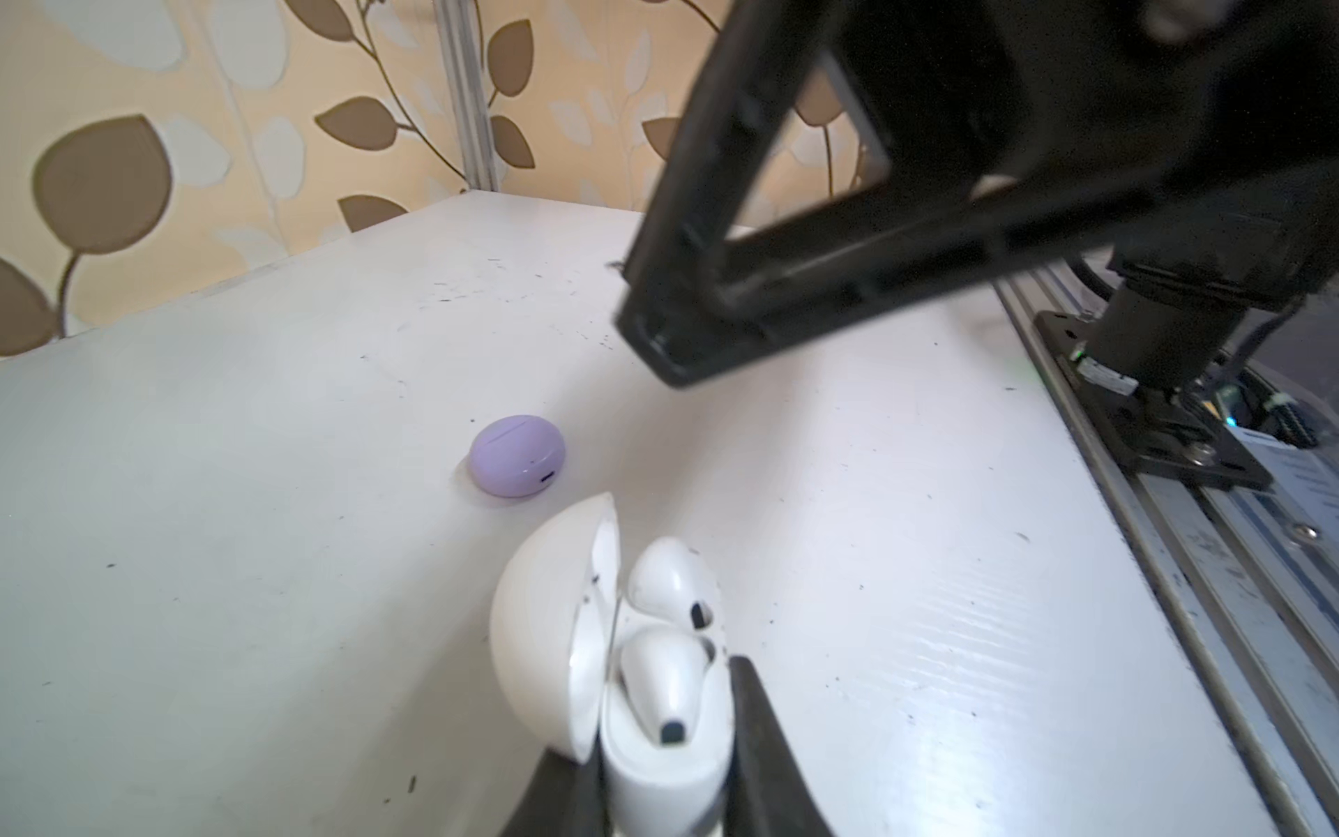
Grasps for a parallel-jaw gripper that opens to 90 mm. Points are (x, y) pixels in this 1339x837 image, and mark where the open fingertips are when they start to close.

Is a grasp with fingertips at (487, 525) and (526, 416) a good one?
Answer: Yes

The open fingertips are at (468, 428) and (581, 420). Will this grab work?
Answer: No

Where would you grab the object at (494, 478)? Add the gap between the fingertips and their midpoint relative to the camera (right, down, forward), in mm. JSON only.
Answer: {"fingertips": [[451, 481], [584, 448]], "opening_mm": 71, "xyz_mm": [-80, 25, 255]}

